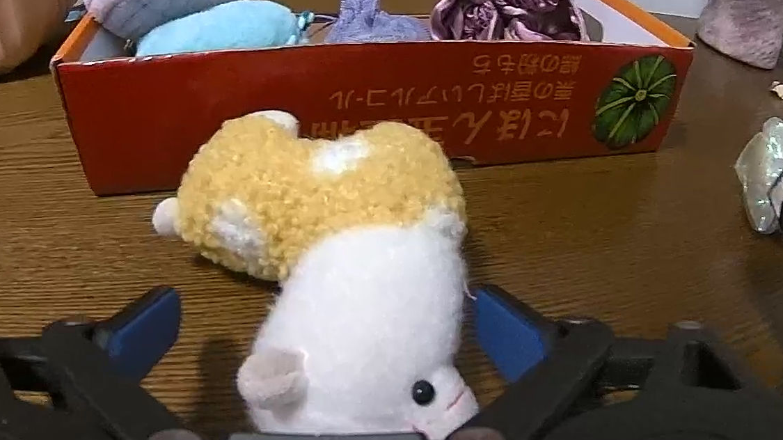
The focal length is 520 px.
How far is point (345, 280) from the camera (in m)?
0.14
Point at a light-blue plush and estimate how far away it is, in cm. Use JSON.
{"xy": [220, 28], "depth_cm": 22.4}
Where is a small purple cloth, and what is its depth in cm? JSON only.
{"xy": [373, 21], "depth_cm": 32.1}
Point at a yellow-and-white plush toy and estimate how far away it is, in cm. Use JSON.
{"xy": [331, 241], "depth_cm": 14.8}
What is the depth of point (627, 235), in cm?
21.7
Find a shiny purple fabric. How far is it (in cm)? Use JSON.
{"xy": [519, 4], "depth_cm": 29.1}
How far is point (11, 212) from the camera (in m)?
0.22
